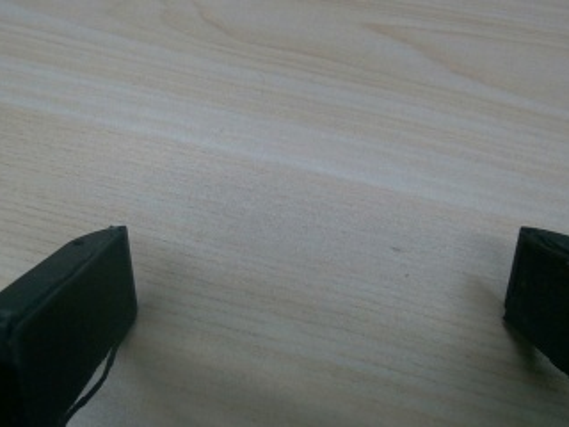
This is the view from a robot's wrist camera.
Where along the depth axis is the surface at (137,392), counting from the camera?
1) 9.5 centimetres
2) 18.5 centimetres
1)
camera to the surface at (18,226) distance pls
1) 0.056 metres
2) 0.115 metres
2)
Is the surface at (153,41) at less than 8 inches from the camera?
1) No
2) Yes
2)
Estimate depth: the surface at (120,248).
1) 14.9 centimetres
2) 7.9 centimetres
2)
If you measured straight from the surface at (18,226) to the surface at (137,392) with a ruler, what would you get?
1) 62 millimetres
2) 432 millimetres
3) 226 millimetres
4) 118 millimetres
1)
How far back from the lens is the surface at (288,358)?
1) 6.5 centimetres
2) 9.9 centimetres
2)
